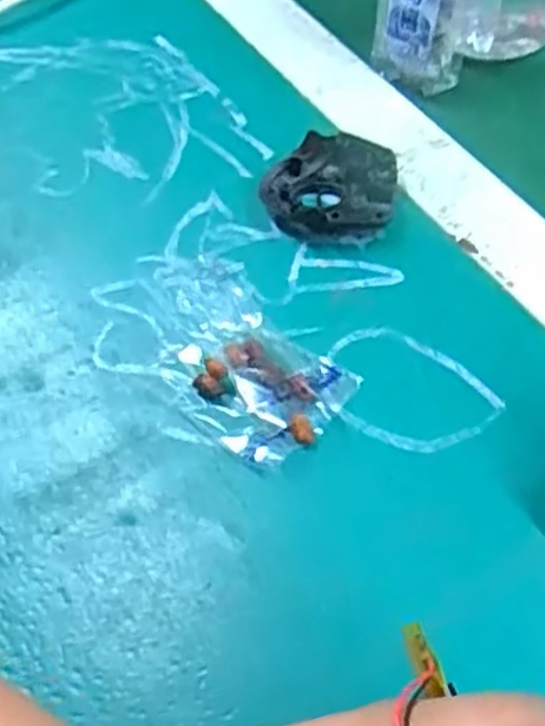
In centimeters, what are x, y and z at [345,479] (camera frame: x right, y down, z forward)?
(2.7, 4.3, 30.5)

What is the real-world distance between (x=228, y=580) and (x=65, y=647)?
59 millimetres

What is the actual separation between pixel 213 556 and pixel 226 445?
45 mm

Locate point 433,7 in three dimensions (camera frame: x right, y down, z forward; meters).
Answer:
(0.078, -0.172, 0.418)

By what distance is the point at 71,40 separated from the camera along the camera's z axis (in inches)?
19.06

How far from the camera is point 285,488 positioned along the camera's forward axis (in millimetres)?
305

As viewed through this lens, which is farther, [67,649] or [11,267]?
[11,267]

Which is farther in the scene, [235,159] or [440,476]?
[235,159]

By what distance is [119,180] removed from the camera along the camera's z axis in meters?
0.412

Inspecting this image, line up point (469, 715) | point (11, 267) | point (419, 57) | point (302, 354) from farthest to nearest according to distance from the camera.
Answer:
point (419, 57), point (11, 267), point (302, 354), point (469, 715)

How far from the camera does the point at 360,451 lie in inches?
12.24

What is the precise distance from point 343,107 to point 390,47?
0.039 meters

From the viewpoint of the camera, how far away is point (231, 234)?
1.258ft

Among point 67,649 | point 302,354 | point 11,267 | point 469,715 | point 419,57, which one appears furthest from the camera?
point 419,57

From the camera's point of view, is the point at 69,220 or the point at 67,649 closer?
the point at 67,649

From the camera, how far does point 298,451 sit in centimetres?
31.2

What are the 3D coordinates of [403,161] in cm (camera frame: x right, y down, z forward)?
(6.2, -9.6, 40.5)

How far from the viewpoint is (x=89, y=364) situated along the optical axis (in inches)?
13.70

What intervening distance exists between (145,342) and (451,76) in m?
0.211

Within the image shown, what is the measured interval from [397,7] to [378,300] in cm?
16.8

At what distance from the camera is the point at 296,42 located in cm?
46.3

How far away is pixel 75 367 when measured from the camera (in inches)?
13.71

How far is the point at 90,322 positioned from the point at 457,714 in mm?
244
